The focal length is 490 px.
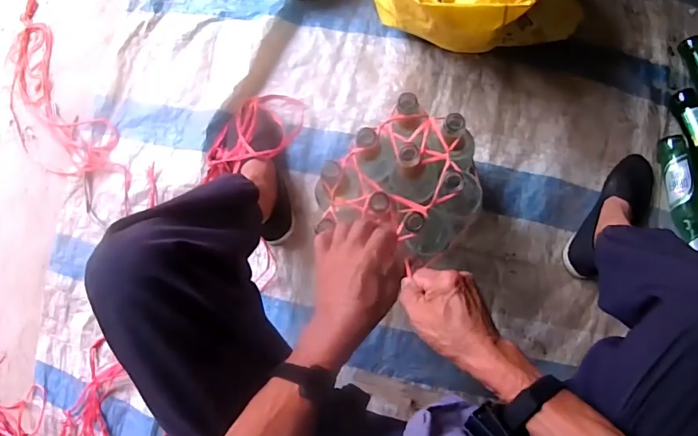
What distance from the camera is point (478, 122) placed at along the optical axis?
844 millimetres

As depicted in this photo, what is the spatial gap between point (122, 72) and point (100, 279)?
703 millimetres

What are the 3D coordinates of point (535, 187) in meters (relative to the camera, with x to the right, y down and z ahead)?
(0.321, -0.056, 0.806)

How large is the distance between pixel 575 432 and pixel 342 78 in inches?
28.28

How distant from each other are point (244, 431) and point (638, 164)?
0.79 m

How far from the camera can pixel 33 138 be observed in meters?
0.98

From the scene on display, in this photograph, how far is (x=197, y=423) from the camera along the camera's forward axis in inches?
16.15

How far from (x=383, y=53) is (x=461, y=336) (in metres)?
0.62

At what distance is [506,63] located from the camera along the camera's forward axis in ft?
2.82

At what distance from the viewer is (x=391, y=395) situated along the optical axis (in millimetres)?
788

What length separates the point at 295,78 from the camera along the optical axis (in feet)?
2.93

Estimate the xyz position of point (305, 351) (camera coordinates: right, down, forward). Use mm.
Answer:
(-43, 131, 471)

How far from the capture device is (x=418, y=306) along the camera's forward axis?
477 millimetres

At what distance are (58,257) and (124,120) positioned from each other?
0.32 metres

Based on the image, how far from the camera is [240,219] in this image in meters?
0.60

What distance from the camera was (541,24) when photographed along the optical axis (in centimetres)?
80.4

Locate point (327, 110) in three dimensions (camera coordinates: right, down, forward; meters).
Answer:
(-0.039, -0.194, 0.876)

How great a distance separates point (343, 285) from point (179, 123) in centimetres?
60.2
